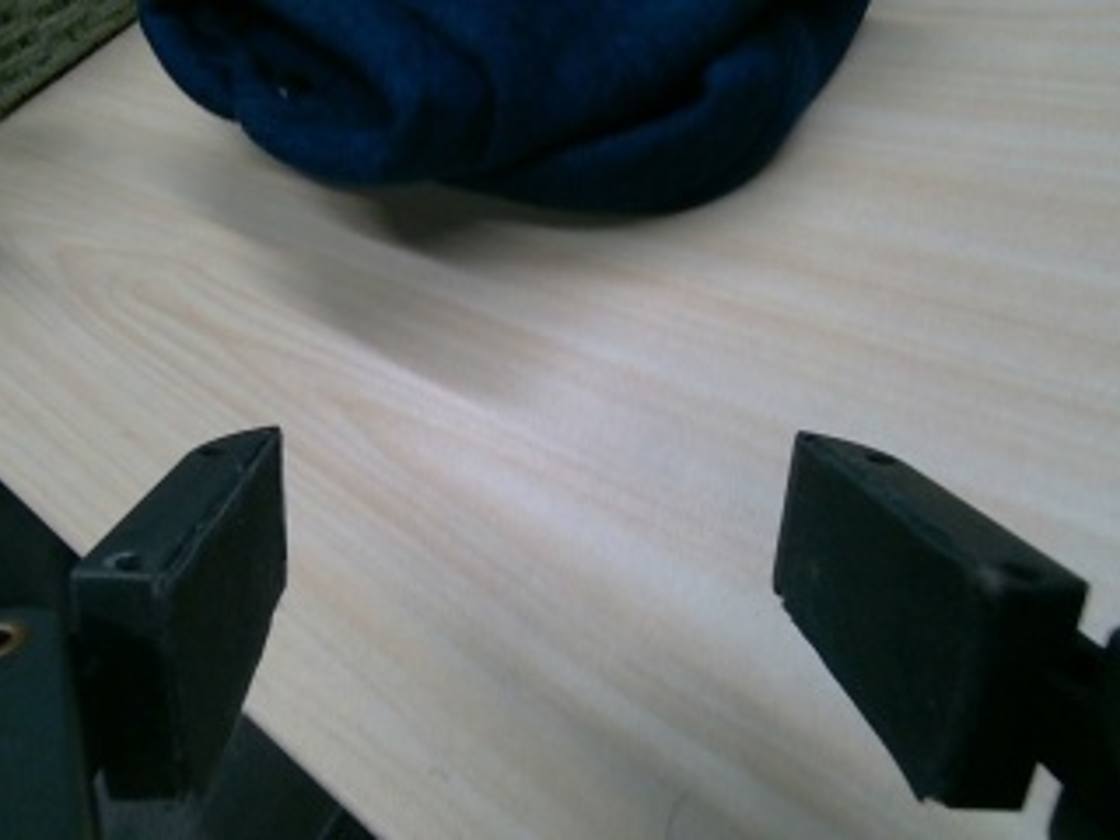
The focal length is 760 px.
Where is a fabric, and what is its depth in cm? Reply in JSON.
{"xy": [603, 106], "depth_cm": 17.6}
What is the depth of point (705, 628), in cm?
13.7
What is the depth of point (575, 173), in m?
0.181
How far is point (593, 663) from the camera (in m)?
0.139
